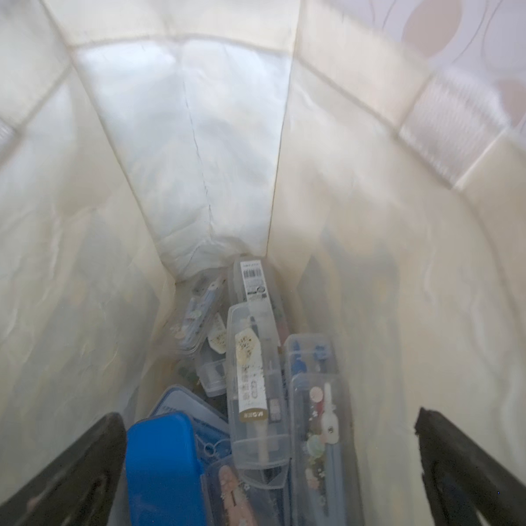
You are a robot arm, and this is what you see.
How far must the arm move sideways so the gripper is aligned with the cream bag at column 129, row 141?
[1] right 100 millimeters
[2] left 100 millimeters
=> 2
Gripper-to-blue case at column 164, row 470 alignment offset, please.
[1] left 74 millimeters / down 126 millimeters
[2] left 74 millimeters / up 126 millimeters
[3] right 74 millimeters / down 126 millimeters
[4] right 74 millimeters / up 126 millimeters
=> 1
how far do I still have to push forward to be even with the cream bag
[1] 160 millimeters
[2] 81 millimeters
[3] 21 millimeters
[4] 41 millimeters
=> 1
